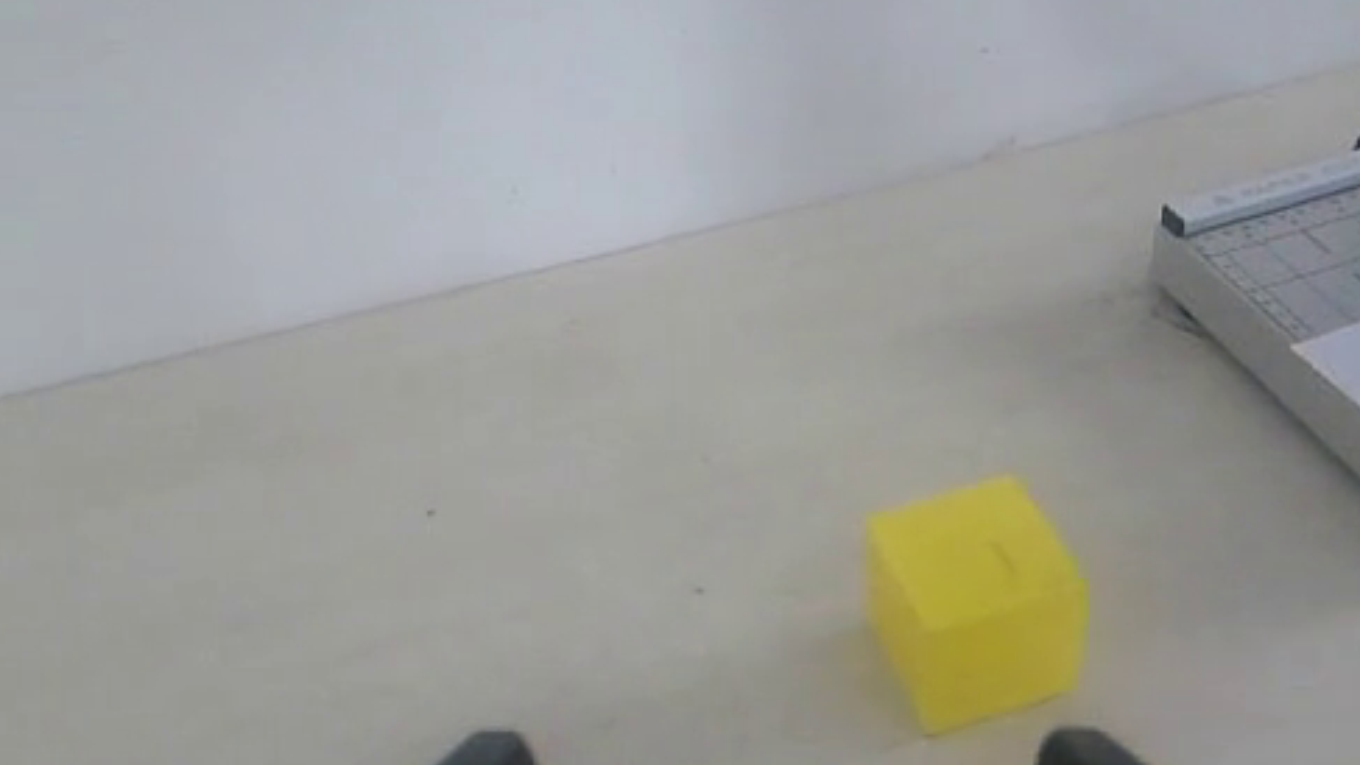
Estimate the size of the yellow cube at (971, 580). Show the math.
Actual span ~ 8.1 cm
Endpoints: (945, 496), (1011, 706)
Span in pixels = sqrt((1011 - 945)**2 + (706 - 496)**2) = 220 px
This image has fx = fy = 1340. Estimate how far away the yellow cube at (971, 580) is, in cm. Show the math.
Depth = focal length * actual span / span in pixels = 1340 * 8.1 / 220 = 49.3 cm
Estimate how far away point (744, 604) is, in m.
0.551
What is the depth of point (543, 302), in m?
0.707
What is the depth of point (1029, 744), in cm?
49.3
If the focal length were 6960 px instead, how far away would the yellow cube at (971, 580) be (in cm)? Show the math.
Depth = focal length * actual span / span in pixels = 6960 * 8.1 / 220 = 256.3 cm
